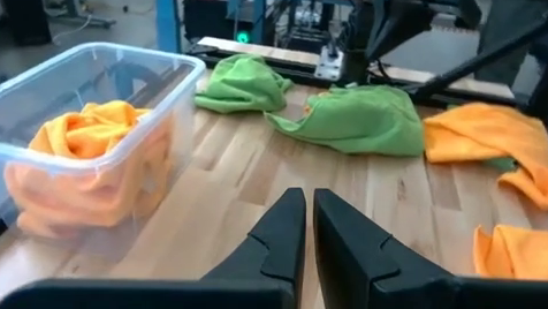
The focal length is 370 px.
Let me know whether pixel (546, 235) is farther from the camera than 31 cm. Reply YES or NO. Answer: YES
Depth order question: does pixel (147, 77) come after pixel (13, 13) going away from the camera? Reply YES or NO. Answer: NO
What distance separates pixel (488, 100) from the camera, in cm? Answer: 77.2
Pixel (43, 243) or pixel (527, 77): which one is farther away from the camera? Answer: pixel (527, 77)
